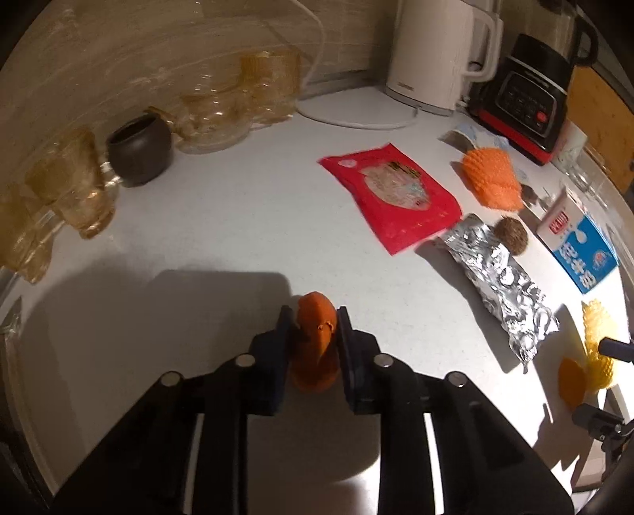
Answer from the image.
Operator: Say how much deeper the spot at pixel (371, 153) sits than the spot at pixel (361, 304). [cm] Answer in JSON.
Robot: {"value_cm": 8.6}
Operator: Say how much deeper the spot at pixel (265, 76) sits than the spot at pixel (359, 294). [cm] Answer in JSON.
Robot: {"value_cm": 7.8}
Operator: Say how much deeper the spot at pixel (162, 234) sits than the spot at pixel (319, 357). [cm] Answer in JSON.
Robot: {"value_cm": 6.5}
Operator: How far away from the viewer does the spot at pixel (145, 383) sit in cm? Answer in JSON.
Robot: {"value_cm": 10.2}
Operator: Distance of the spot at pixel (361, 304) relative to the spot at pixel (265, 76) in cm? Answer in JSON.
Robot: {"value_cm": 26.3}
Operator: What is the direct line distance between the spot at pixel (359, 294) and the spot at pixel (371, 153) in cm? Answer in JSON.
Robot: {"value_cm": 15.3}
